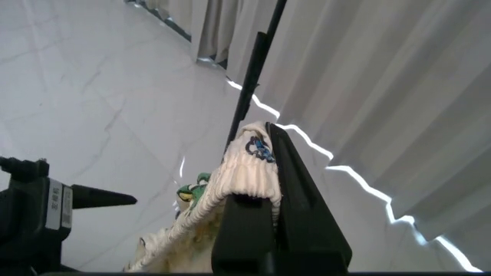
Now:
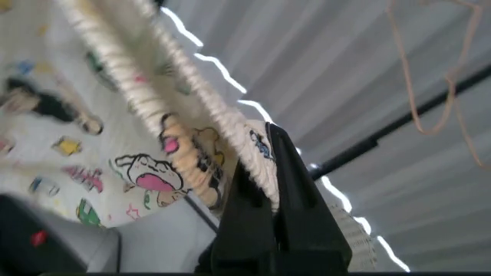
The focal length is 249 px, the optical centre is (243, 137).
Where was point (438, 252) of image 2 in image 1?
out of view
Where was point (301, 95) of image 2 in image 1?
[411, 160]
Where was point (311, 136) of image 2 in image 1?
[435, 208]
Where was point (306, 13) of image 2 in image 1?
[403, 73]
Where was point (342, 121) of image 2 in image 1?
[482, 190]
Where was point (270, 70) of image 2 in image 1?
[367, 136]
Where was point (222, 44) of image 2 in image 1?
[308, 115]
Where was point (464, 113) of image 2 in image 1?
out of view
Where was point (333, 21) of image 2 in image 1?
[442, 76]
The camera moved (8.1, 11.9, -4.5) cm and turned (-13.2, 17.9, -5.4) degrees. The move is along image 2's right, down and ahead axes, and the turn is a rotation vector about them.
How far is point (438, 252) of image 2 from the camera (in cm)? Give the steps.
Same point in image 1: out of view, so can't triangulate
Depth: about 147.8 cm
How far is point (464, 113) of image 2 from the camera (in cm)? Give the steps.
Same point in image 1: out of view, so can't triangulate
Depth: about 109.0 cm
